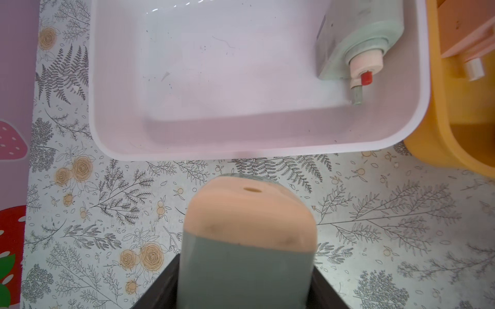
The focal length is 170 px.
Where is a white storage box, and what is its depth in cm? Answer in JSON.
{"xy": [120, 134], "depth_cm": 23.6}
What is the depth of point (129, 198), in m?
0.273
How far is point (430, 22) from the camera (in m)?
0.157
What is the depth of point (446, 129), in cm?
14.7
